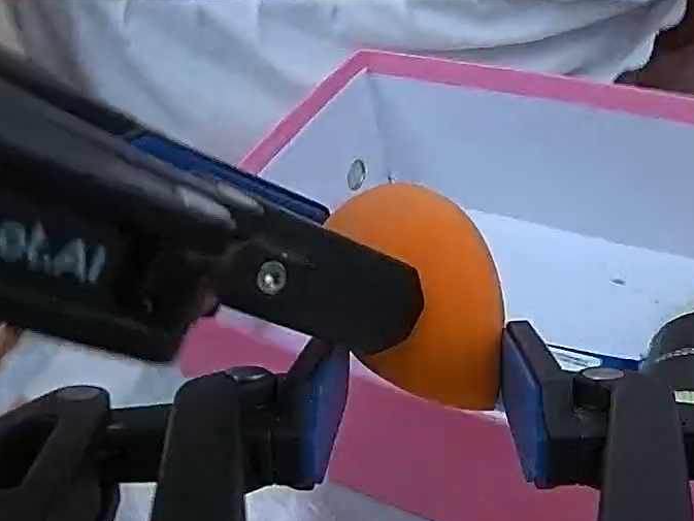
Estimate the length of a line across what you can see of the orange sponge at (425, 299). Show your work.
Actual span ~ 4.5 cm
Edge pixels: (395, 182), (452, 404)
Span in pixels = sqrt((452 - 395)**2 + (404 - 182)**2) = 229 px
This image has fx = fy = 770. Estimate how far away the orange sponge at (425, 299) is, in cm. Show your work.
Distance = focal length * actual span / span in pixels = 770 * 4.5 / 229 = 15.1 cm
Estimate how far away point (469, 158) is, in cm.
46.1
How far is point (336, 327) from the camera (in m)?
0.129
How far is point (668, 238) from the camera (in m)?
0.428
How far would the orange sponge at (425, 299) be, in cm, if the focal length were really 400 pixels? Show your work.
Distance = focal length * actual span / span in pixels = 400 * 4.5 / 229 = 7.9 cm
